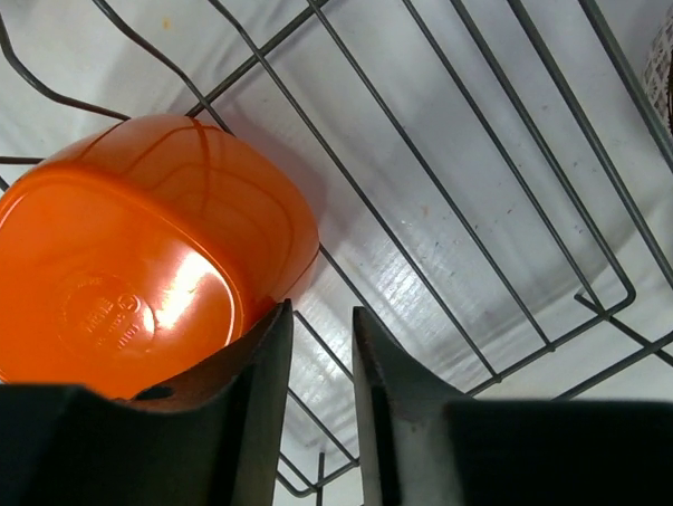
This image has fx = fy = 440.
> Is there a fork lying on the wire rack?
No, there is no fork on the rack.
> what is distance of the red-orange bowl at (141, 260) to the camera
Answer in a sentence.
From the lens, the red-orange bowl at (141, 260) is about 12.5cm away.
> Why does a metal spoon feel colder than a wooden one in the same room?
Metal conducts heat away from your hand faster than wood does.
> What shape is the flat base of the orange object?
It looks like a square with rounded corners.
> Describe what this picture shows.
A shiny orange container, tipped so its base shows, rests on a dark wire rack over a whitish surface, with the dark fingers of a gripper in front.
> How far does the camera sit from point (527, 172)? Tell me briefly.
From the viewpoint of this photo, point (527, 172) is 21.2cm away.
> Please compute the straight-line distance between the red-orange bowl at (141, 260) and point (528, 37). Answer in a sentence.
Measured point to point, the red-orange bowl at (141, 260) and point (528, 37) are 18.7cm apart.
